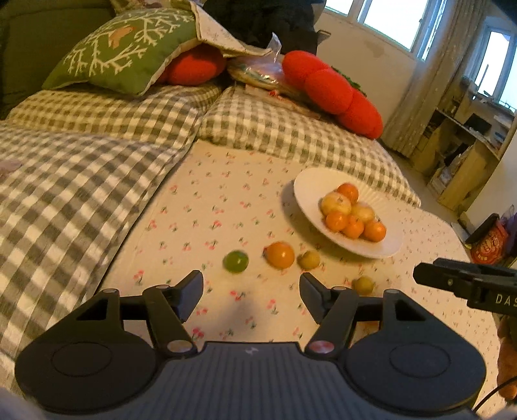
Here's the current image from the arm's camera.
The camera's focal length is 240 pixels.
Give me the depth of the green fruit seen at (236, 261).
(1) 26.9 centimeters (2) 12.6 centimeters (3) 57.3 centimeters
1
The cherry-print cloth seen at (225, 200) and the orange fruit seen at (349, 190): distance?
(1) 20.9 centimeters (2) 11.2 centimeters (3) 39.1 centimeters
1
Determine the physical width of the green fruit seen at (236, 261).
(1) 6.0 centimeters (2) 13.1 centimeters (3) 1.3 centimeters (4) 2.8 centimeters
4
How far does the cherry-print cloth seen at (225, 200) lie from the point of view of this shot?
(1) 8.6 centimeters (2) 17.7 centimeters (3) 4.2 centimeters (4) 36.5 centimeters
4
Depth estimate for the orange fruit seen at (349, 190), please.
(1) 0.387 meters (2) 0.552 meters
1
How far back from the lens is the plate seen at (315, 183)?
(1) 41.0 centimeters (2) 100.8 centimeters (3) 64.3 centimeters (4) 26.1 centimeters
1
